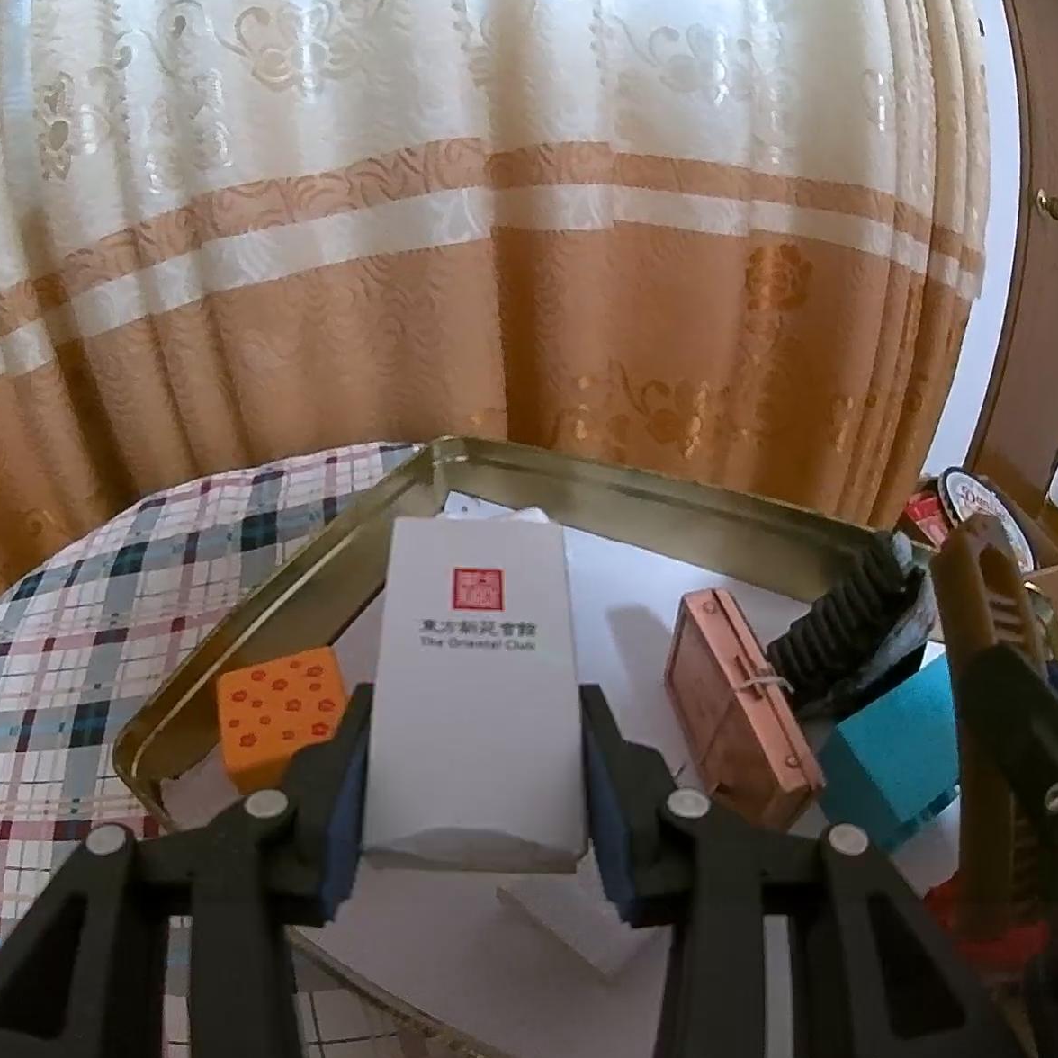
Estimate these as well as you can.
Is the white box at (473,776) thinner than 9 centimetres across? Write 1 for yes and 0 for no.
1

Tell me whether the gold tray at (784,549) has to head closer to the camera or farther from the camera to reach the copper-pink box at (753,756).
Closer.

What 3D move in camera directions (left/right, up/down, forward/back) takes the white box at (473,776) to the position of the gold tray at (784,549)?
Right 12.2 centimetres, then up 4.3 centimetres, then forward 10.0 centimetres.

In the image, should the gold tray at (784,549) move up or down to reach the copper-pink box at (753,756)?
Down.

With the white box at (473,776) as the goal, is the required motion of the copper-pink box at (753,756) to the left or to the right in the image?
Left.

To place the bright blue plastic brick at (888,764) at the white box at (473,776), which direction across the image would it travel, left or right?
Left.

